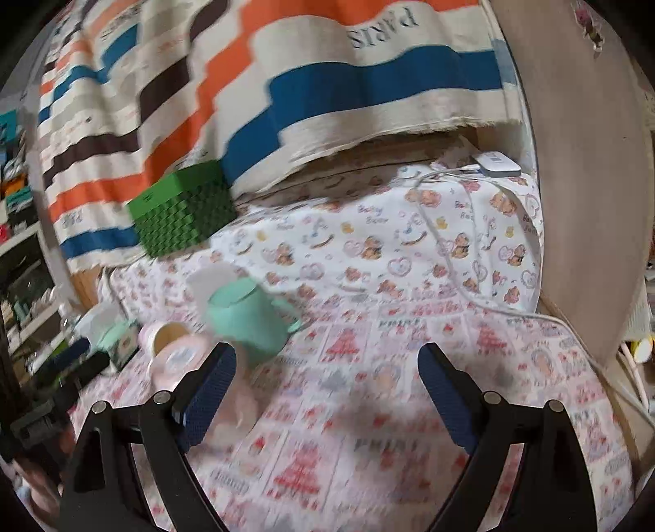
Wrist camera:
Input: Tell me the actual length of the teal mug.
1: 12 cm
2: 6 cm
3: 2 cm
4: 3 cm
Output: 1
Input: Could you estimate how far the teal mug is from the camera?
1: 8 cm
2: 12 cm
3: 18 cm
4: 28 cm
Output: 4
